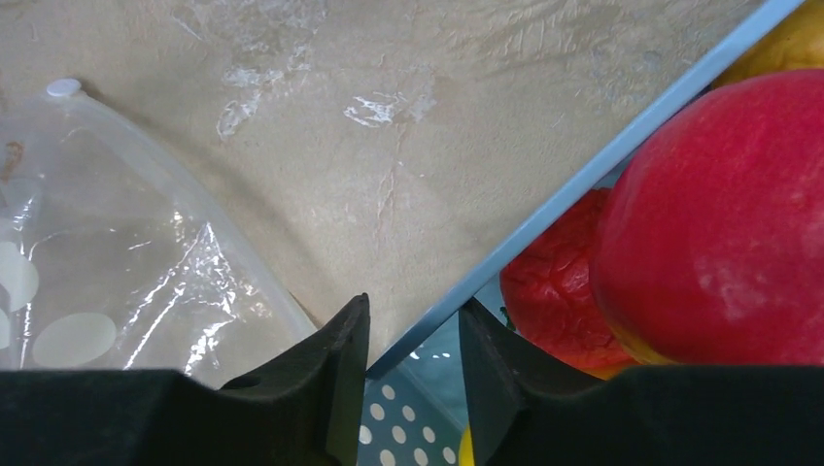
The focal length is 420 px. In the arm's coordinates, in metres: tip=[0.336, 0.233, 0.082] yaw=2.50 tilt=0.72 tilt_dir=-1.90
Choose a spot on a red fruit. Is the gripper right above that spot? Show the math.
Red fruit: at (707, 271)
Spot straight below the gripper: (451, 272)
Error right in the image ≈ 0.073 m
Error up in the image ≈ 0.028 m
Image right, in the arm's axes = (cos(yaw), sin(yaw)) = (cos(2.50), sin(2.50)) = (-0.801, 0.598)
Image up, in the arm's axes = (-sin(yaw), cos(yaw)) = (-0.598, -0.801)
Move = error right · image right + error up · image up = 0.073 · (-0.801, 0.598) + 0.028 · (-0.598, -0.801) = (-0.075, 0.021) m
New position = tip + move = (0.336, 0.233) + (-0.075, 0.021) = (0.261, 0.254) m
Length of the move = √((-0.075)² + 0.021²) = 0.078 m
Lined up (within 0.02 m)? 0.078 ≥ 0.02, so no
